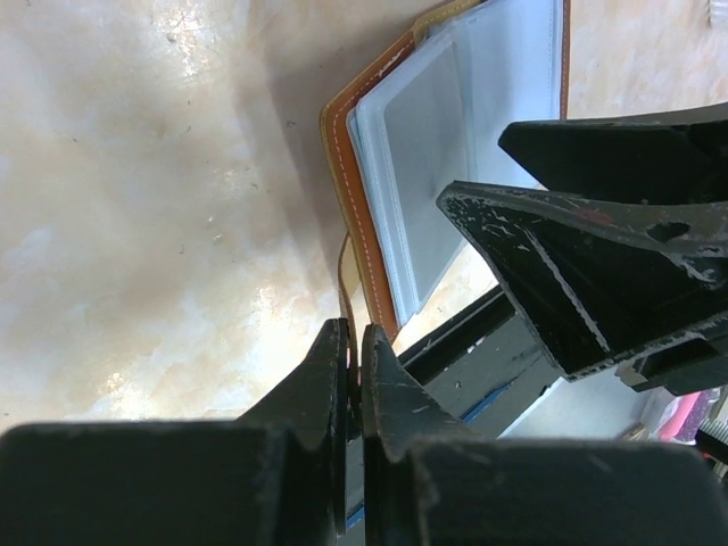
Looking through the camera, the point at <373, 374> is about 0.10m away.
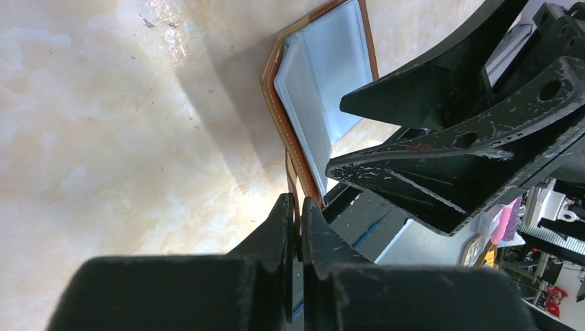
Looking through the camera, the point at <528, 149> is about 0.12m away.
